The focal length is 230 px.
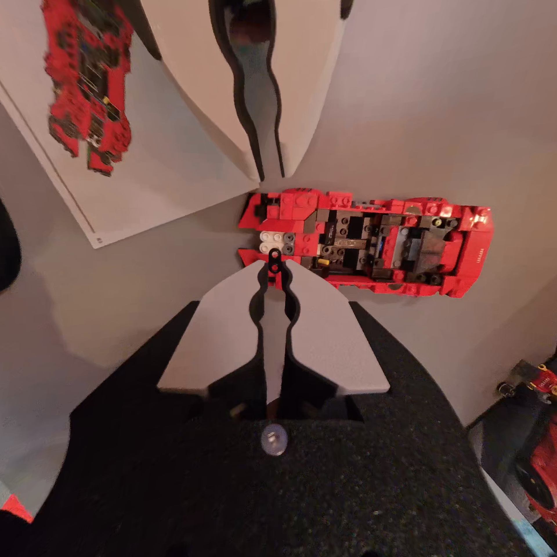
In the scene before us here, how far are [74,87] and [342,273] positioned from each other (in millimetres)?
211

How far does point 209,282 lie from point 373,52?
0.189 m

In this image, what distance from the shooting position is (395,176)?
0.171 metres

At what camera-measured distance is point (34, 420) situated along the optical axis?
0.686 feet

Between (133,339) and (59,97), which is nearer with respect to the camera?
(59,97)

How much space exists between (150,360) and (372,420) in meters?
0.064

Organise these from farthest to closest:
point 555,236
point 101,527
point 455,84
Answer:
point 555,236 → point 455,84 → point 101,527

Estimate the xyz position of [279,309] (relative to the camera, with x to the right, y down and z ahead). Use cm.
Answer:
(0.1, 2.6, 19.7)

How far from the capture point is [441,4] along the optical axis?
0.466ft

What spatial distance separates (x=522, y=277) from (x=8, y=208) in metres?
0.402

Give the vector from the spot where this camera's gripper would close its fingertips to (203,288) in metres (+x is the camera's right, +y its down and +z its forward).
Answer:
(-0.057, 0.017, 0.041)

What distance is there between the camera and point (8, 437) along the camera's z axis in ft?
0.695

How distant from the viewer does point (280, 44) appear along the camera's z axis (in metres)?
0.079

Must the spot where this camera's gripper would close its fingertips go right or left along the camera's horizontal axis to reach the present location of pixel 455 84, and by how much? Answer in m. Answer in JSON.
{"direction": "right", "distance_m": 0.120}

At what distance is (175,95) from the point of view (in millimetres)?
145

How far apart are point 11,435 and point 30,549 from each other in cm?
28.1

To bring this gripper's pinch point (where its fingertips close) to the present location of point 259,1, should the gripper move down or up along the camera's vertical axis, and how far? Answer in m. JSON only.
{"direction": "up", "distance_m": 0.137}

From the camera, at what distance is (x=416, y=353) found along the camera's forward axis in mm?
224

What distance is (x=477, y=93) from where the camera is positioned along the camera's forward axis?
0.159 metres

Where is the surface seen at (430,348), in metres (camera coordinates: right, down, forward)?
(0.145, 0.067, 0.223)

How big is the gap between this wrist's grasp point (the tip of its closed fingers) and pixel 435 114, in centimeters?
15.2

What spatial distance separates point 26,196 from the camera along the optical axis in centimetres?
15.4

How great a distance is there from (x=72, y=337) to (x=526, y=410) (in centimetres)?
42.0

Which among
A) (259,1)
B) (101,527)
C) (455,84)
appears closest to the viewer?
(101,527)

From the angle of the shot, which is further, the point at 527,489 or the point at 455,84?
the point at 527,489

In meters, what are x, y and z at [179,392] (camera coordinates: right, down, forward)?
(-0.027, 0.031, 0.063)

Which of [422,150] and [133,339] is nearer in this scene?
[422,150]
